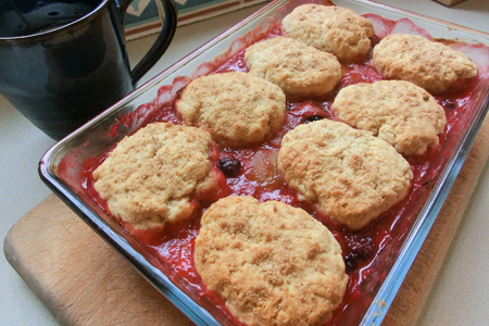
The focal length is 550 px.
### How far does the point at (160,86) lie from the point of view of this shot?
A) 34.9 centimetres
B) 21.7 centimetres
A) 34.9 centimetres

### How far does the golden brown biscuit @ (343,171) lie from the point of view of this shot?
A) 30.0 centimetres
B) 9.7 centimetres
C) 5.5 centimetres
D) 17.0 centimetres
A) 30.0 centimetres

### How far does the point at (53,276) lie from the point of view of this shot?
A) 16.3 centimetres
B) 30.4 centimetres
B) 30.4 centimetres

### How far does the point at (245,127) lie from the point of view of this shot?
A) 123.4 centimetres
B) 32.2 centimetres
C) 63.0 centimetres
B) 32.2 centimetres

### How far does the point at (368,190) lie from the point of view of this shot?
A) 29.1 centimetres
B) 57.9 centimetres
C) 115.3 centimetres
A) 29.1 centimetres

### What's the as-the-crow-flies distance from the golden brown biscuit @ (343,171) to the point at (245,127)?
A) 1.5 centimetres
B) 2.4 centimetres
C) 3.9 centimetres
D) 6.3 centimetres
D) 6.3 centimetres

